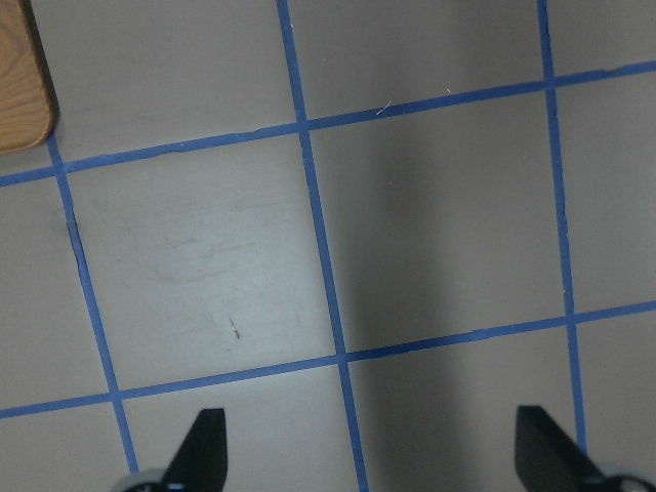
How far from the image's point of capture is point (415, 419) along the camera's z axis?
0.505 m

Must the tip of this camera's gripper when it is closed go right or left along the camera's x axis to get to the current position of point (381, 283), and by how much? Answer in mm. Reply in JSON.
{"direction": "right", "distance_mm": 38}

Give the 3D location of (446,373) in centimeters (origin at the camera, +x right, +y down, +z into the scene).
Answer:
(11.9, 13.5, 49.7)

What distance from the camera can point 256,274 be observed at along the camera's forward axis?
1.568ft

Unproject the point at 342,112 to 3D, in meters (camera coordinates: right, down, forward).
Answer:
(0.010, -0.128, 0.454)

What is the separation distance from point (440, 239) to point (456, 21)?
0.678 feet

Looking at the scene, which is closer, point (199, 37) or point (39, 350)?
point (199, 37)

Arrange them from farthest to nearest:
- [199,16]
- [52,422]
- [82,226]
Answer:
1. [52,422]
2. [82,226]
3. [199,16]

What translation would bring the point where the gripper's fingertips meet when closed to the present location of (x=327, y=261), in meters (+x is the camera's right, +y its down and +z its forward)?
(-0.017, -0.042, 0.316)

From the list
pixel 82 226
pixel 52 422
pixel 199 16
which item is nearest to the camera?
pixel 199 16

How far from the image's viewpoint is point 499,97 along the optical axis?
1.491ft

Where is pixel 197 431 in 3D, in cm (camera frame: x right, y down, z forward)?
(-3.7, 5.1, 12.9)

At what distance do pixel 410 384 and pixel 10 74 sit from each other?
0.495 metres

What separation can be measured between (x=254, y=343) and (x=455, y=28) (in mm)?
365

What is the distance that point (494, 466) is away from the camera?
0.515 m

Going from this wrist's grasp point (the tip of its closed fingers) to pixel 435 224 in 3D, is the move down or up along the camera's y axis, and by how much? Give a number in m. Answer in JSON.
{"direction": "up", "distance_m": 0.079}

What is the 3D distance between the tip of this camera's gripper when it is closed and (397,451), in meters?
0.391

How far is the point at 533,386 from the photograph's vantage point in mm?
501

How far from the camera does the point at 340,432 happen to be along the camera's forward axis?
19.91 inches

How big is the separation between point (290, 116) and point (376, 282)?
0.184 metres

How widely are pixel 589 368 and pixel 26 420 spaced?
1.961 feet

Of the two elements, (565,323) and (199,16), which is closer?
(199,16)

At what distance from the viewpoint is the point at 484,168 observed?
464 mm

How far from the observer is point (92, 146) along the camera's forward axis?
456 mm

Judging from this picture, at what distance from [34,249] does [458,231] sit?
16.66 inches

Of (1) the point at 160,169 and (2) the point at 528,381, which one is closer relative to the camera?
(1) the point at 160,169

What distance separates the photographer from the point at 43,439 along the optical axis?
1.647ft
